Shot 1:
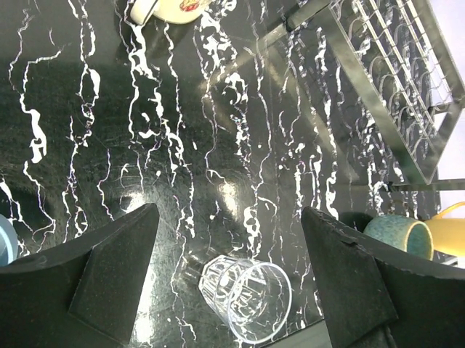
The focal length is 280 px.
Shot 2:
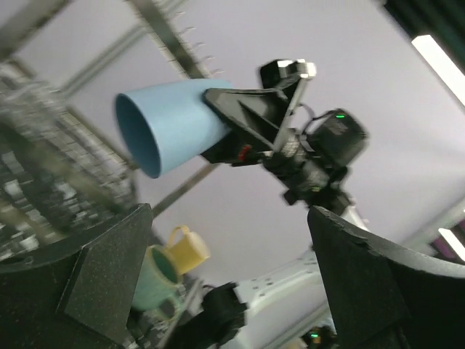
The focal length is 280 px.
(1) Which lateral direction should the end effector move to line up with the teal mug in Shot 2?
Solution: Left
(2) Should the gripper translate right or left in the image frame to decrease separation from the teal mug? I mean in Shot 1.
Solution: Right
